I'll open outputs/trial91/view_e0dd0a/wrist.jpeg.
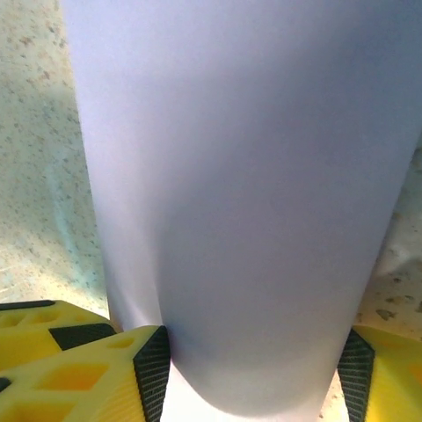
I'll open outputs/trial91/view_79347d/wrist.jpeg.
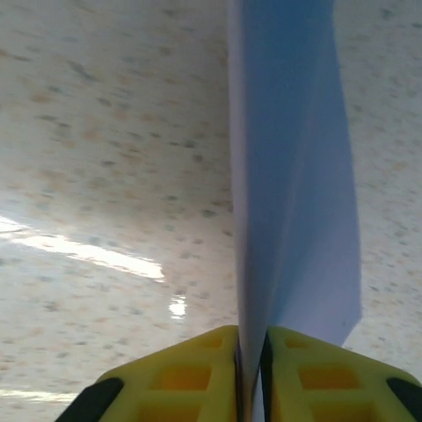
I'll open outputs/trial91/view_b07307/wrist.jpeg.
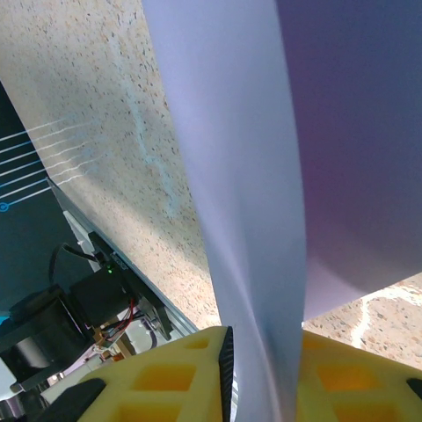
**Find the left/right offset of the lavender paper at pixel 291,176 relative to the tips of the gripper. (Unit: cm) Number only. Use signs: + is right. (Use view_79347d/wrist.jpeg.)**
+1.5

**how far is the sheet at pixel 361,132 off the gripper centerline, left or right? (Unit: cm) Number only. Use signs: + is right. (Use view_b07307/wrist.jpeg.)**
+2.1

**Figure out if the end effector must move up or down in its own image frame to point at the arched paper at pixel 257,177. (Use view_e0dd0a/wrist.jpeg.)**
up

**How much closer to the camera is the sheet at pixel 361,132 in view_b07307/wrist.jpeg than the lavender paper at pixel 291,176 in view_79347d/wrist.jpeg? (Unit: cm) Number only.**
6.4

